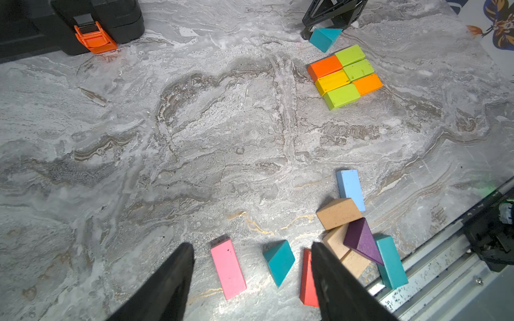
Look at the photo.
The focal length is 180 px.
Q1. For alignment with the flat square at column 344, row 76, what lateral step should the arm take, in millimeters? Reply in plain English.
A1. Lining my fingers up with the flat square at column 344, row 76 takes a sideways move of 170mm to the right.

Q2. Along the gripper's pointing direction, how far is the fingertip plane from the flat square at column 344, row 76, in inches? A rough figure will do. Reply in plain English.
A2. The along-axis distance from the fingertips to the flat square at column 344, row 76 works out to 12in.

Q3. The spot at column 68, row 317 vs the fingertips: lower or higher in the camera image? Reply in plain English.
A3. In the camera image, the spot at column 68, row 317 appears lower than the fingertips.

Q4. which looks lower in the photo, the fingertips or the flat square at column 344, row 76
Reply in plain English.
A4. The fingertips are lower in the photo.

